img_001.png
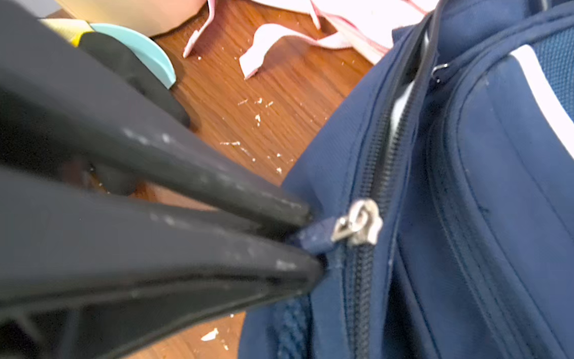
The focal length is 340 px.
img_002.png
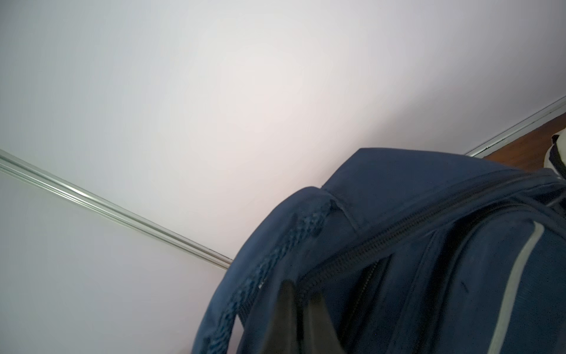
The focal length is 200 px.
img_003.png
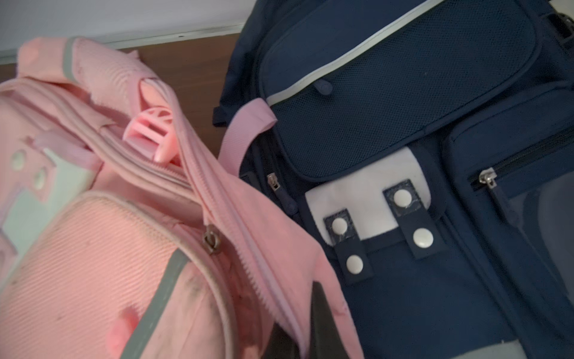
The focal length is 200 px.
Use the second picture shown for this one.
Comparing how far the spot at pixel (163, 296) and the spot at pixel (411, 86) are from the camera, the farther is the spot at pixel (163, 296).
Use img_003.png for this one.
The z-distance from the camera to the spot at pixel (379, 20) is 219 mm.
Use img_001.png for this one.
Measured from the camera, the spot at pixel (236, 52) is 393 mm away.
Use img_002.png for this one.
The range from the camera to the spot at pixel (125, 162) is 454 mm.
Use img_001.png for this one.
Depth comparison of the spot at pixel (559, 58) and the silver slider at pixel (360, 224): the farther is the spot at pixel (559, 58).
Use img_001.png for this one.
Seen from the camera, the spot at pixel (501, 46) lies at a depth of 157 mm.
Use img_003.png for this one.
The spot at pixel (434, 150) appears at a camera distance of 195 mm.
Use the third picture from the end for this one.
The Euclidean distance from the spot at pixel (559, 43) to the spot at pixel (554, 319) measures 118 mm.
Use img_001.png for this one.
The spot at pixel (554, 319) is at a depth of 111 mm.
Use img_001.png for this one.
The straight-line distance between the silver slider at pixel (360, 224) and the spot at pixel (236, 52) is 330 mm.
